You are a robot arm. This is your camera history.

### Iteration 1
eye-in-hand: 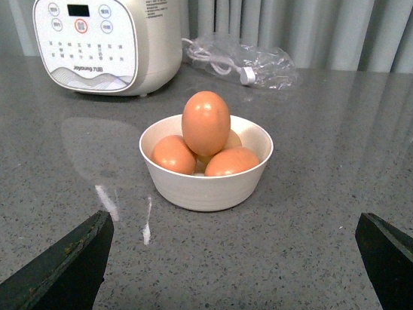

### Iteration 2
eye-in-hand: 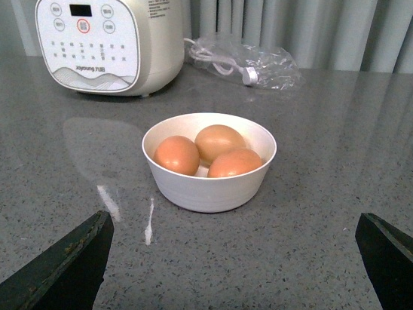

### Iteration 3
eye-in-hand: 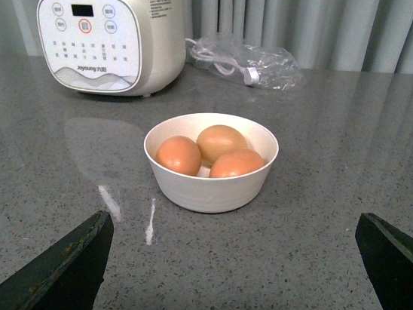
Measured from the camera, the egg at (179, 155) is 26.0 cm away.
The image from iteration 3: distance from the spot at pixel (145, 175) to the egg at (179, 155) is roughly 5.9 cm
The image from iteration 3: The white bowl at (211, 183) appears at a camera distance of 22.0 cm.
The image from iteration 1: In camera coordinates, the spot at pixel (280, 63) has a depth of 53.8 cm.
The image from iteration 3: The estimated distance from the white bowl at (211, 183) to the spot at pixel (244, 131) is 9.9 cm.
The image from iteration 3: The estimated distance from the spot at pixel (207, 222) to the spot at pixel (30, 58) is 69.9 cm.
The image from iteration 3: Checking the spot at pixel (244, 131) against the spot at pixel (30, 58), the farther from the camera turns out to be the spot at pixel (30, 58).
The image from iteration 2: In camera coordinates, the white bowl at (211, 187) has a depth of 22.3 cm.
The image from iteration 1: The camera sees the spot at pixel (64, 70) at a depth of 43.4 cm.
